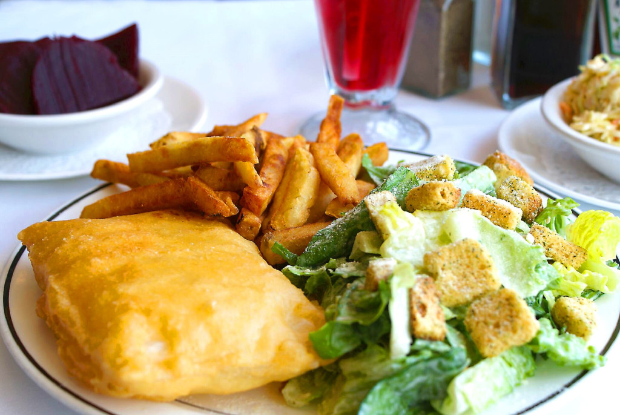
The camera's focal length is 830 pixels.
* **real length of the pile of french fries @ <247, 180>:** 12.8 centimeters.
* **the sliced red beet @ <78, 77> grasp width:** 5.7 centimeters.
* **more distant: the sliced red beet @ <78, 77> or the battered fried fish fillet @ <166, 307>:** The sliced red beet.
* **breadth of the french fry @ <192, 154>:** 1.0 centimeters.
